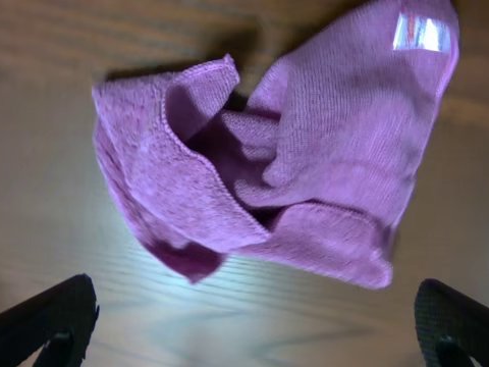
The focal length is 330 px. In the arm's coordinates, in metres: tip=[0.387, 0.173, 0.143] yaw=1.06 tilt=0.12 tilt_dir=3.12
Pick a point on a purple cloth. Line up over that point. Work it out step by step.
Purple cloth: pixel (273, 182)
Going straight down, the gripper lands at: (264, 176)
Offset right in the image ≈ 0.006 m
Offset up in the image ≈ -0.005 m
Image right, in the arm's axes = (cos(yaw), sin(yaw)) = (cos(1.06), sin(1.06)) = (0.489, 0.872)
Image up, in the arm's axes = (-sin(yaw), cos(yaw)) = (-0.872, 0.489)
Move = offset right × image right + offset up × image up = 0.006 × (0.489, 0.872) + (-0.005) × (-0.872, 0.489) = (0.007, 0.003) m
Target = tip + move = (0.387, 0.173) + (0.007, 0.003) = (0.394, 0.176) m
Length of the move = √(0.007² + 0.003²) = 0.008 m
Lined up before the move (within 0.02 m)? 0.008 < 0.02, so yes
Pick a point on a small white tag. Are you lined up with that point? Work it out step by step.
Small white tag: pixel (421, 32)
Going straight down, the gripper lands at: (264, 176)
Offset right in the image ≈ 0.086 m
Offset up in the image ≈ 0.085 m
Image right, in the arm's axes = (cos(yaw), sin(yaw)) = (cos(1.06), sin(1.06)) = (0.489, 0.872)
Image up, in the arm's axes = (-sin(yaw), cos(yaw)) = (-0.872, 0.489)
Move = offset right × image right + offset up × image up = 0.086 × (0.489, 0.872) + 0.085 × (-0.872, 0.489) = (-0.032, 0.117) m
Target = tip + move = (0.387, 0.173) + (-0.032, 0.117) = (0.355, 0.290) m
Length of the move = √((-0.032)² + 0.117²) = 0.121 m
Lined up (within 0.02 m)? 0.121 ≥ 0.02, so no
